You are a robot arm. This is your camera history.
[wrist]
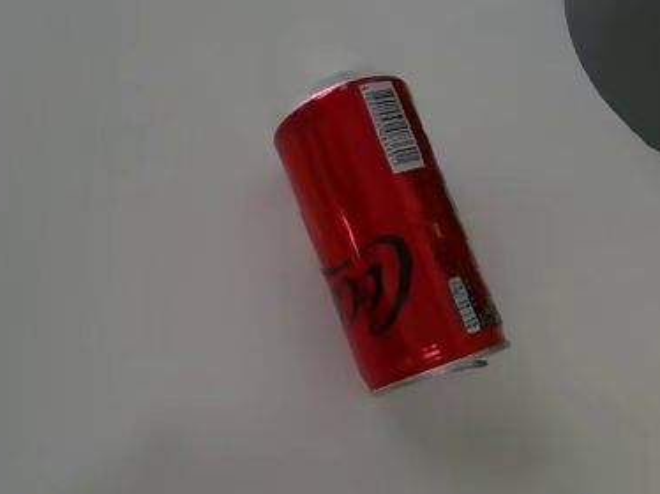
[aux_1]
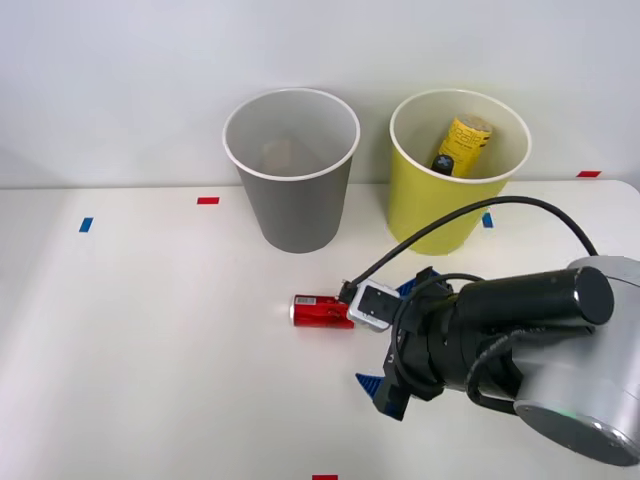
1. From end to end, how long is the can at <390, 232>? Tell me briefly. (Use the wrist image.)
Somewhere around 0.101 m.
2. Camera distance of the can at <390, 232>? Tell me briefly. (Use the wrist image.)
0.223 m, roughly.
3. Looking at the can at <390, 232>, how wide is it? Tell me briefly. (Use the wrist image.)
About 0.049 m, judging by the image.
